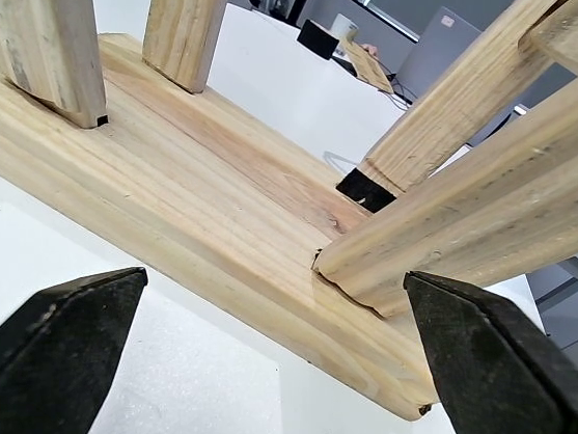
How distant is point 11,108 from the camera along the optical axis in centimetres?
12.9

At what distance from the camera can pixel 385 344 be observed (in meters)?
0.133

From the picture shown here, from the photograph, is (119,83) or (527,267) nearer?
(527,267)

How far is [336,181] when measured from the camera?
252 millimetres

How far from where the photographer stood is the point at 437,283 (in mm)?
83

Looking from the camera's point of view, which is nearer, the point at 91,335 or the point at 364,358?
the point at 91,335

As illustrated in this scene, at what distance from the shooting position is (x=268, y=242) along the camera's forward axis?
14.3 cm

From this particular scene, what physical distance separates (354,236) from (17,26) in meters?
0.155

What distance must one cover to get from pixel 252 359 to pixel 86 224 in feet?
0.292

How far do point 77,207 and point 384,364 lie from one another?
0.475 feet

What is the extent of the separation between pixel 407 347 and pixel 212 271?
9.4 centimetres

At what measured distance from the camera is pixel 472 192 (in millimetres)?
105

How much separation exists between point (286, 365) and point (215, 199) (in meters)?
0.081

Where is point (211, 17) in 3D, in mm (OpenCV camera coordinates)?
(-49, -124, 212)

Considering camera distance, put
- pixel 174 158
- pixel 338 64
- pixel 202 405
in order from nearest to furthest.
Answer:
pixel 202 405 < pixel 174 158 < pixel 338 64

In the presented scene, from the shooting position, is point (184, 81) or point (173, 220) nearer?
point (173, 220)

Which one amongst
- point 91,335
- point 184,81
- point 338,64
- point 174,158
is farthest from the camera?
point 338,64

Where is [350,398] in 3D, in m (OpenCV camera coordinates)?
(0.027, 0.079, 0.131)

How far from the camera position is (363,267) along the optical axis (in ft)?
0.444

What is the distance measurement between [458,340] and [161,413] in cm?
9.0

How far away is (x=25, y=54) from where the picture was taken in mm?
130

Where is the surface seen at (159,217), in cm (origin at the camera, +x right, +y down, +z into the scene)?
(-5.1, 0.0, 12.3)

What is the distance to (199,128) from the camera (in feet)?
0.656
